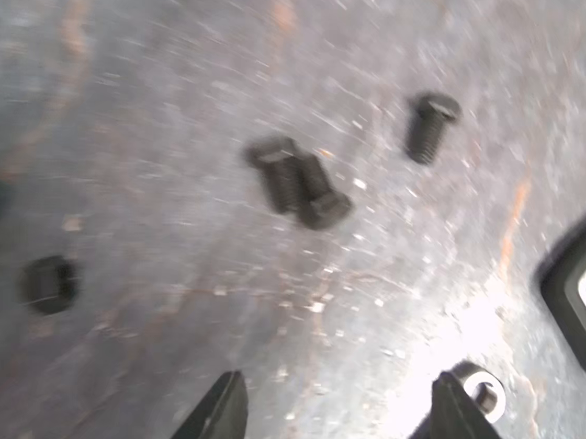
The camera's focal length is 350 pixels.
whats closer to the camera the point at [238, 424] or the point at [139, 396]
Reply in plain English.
The point at [238, 424] is nearer the lens.
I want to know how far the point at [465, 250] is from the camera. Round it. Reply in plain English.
About 7 in.
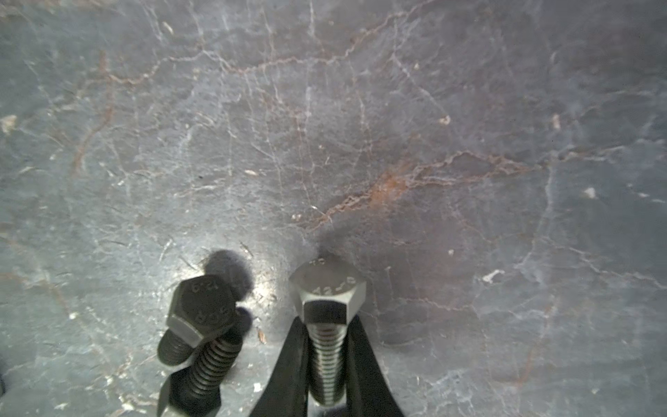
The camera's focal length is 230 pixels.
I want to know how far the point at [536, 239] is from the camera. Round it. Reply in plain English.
About 4 in.
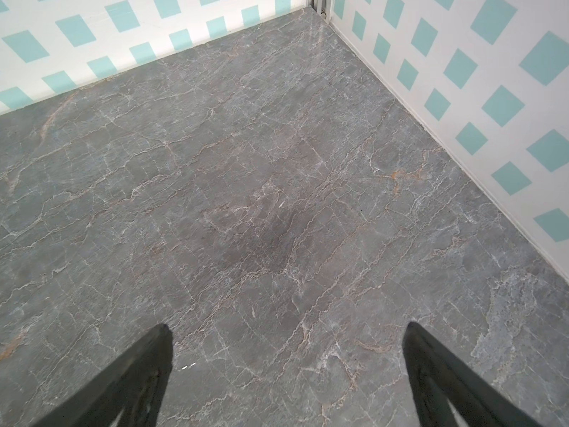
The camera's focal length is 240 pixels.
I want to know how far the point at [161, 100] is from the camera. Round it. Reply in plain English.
About 12 in.
